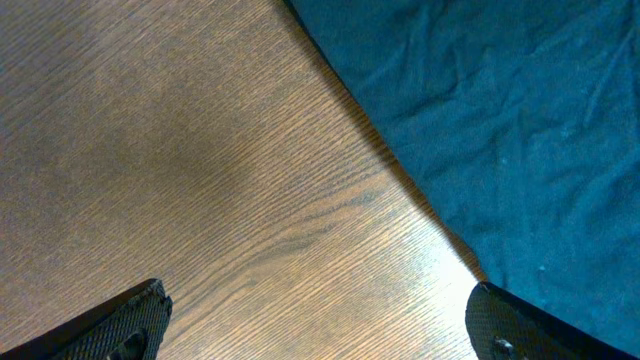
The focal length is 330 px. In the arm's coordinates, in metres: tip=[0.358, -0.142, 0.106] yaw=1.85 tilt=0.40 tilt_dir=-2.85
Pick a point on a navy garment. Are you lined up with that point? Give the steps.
Navy garment: pixel (492, 84)
Going straight down, the gripper lands at: (318, 227)
Error right in the image: about 0.099 m
Error up in the image: about 0.087 m
Image right, in the arm's axes = (cos(yaw), sin(yaw)) = (cos(1.85), sin(1.85)) = (-0.276, 0.961)
Image up, in the arm's axes = (-sin(yaw), cos(yaw)) = (-0.961, -0.276)
Move = error right * image right + error up * image up = 0.099 * (-0.276, 0.961) + 0.087 * (-0.961, -0.276) = (-0.111, 0.071) m
New position = tip + move = (0.358, -0.142) + (-0.111, 0.071) = (0.247, -0.071) m
Length of the move = sqrt((-0.111)^2 + 0.071^2) = 0.132 m
Lined up (within 0.02 m)? 0.132 >= 0.02, so no
